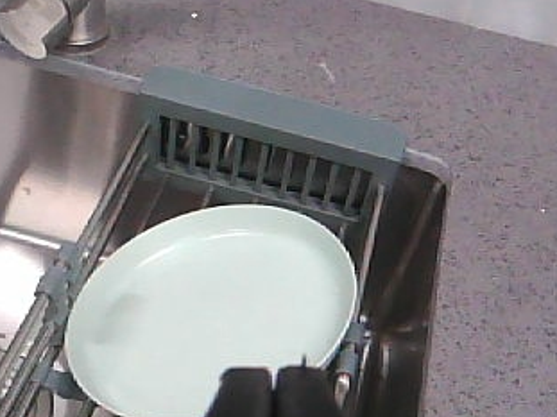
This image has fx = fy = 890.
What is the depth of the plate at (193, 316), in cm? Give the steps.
Real span ≈ 17.9 cm
Edge pixels: (74, 373), (343, 246)
Span in the image = √((343 − 74)² + (373 − 246)²) = 297 px
Distance = focal length × real span ÷ span in the image = 890 × 17.9 ÷ 297 = 53.6 cm
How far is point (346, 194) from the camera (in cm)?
65.0
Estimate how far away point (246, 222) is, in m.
0.602
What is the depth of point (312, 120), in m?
0.624
